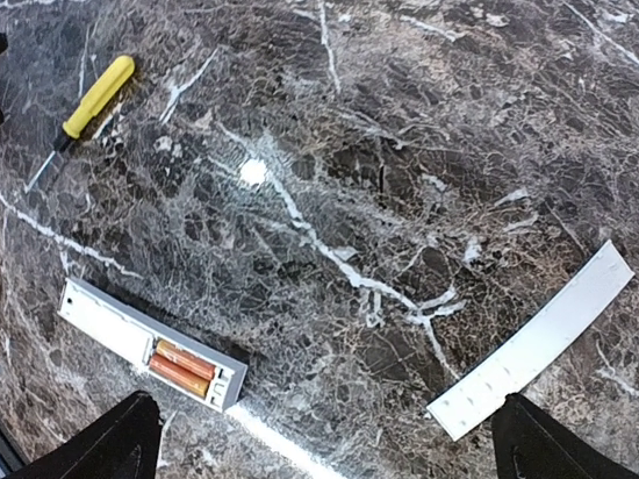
In a horizontally mirrored copy of this shot, the strip seen at (536, 341) sits on which side of the screwdriver seen at (97, 99), right or left?
=> left
If the strip seen at (536, 341)'s image x-coordinate (increasing rightward) were mistakenly reported using the remote seen at (152, 355)'s, would the value be too small or too large?
=> too small
